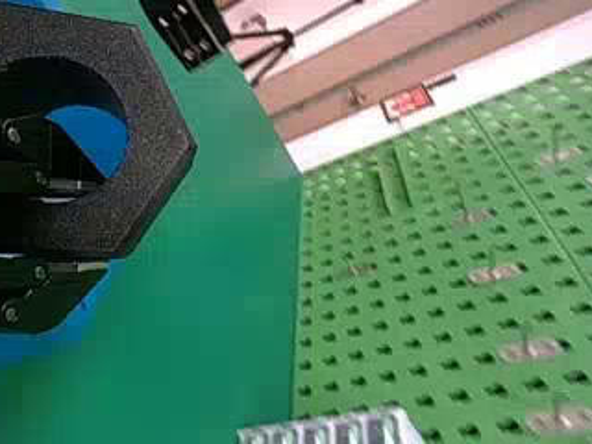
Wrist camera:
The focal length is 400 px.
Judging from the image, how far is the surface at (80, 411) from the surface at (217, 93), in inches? 26.4 inches
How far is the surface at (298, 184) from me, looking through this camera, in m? 1.194 metres
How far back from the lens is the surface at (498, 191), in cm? 84.2 centimetres
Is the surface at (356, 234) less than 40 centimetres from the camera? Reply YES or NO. NO
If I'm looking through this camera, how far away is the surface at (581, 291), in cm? 62.6 centimetres
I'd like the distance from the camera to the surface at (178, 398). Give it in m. 0.445 metres
